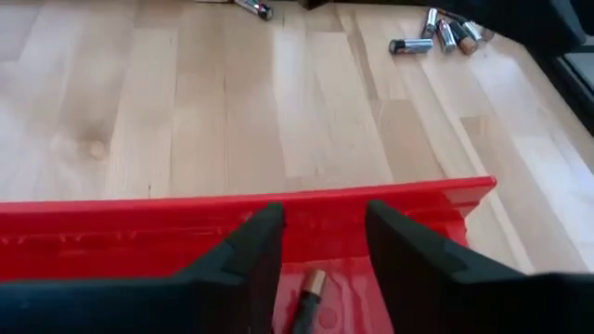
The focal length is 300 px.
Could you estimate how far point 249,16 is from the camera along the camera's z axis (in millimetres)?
359

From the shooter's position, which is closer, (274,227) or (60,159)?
(274,227)

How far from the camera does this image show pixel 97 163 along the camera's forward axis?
0.238 meters

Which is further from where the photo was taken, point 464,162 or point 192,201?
point 464,162

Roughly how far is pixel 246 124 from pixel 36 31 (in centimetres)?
24.2

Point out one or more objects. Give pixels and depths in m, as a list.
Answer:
- battery (309, 294): 0.198 m

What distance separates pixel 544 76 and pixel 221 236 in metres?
0.427

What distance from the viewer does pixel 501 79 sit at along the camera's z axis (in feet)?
1.162

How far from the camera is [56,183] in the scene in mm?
226

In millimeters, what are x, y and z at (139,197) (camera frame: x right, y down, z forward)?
(-118, 25, 228)

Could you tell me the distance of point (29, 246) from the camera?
0.457 ft

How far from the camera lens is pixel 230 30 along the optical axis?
342 mm

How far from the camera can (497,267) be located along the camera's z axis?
0.062m

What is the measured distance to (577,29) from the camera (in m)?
0.116

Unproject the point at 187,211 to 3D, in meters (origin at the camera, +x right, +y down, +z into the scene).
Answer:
(-0.046, 0.020, 0.130)

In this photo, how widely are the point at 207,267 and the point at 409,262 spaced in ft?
0.154

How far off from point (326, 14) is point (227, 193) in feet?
0.884

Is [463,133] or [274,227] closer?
[274,227]
